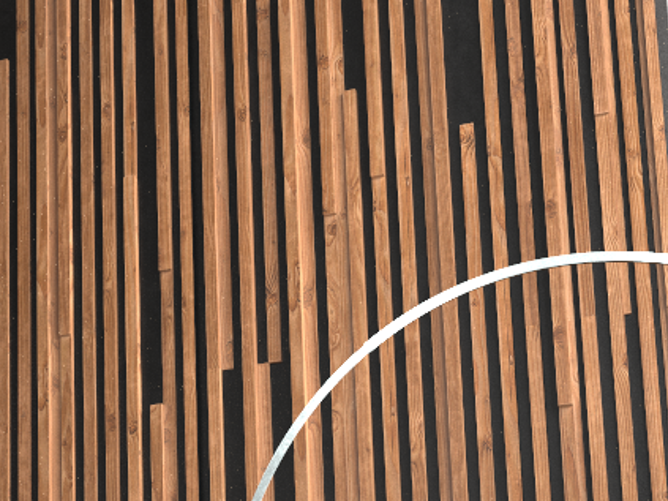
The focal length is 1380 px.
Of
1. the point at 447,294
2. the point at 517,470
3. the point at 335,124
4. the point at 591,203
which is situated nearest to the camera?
the point at 447,294

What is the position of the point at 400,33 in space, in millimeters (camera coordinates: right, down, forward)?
(211, -695, 5014)

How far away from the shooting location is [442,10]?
5.03m

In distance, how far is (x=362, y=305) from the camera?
468 centimetres

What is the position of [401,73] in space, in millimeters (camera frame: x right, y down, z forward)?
(217, -564, 4955)

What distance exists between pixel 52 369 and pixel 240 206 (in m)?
0.86

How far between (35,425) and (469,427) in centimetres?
154

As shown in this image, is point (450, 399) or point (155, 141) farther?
point (155, 141)

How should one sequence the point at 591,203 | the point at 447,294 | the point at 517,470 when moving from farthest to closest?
the point at 591,203, the point at 517,470, the point at 447,294

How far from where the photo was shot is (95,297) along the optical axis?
497cm

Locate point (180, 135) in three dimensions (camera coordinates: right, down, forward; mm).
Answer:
(-542, -395, 5089)

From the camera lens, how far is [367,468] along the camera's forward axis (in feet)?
14.6

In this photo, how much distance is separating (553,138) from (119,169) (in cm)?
152

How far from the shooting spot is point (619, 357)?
441 cm

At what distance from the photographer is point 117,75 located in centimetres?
528

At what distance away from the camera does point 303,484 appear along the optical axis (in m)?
4.48

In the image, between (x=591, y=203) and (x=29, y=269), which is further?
(x=29, y=269)

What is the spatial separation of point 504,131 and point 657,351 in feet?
2.96

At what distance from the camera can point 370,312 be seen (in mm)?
4693

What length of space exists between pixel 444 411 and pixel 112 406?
115 centimetres

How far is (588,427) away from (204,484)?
1.26 metres

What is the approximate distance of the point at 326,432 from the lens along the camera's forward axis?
457 cm

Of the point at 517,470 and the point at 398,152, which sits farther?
the point at 398,152
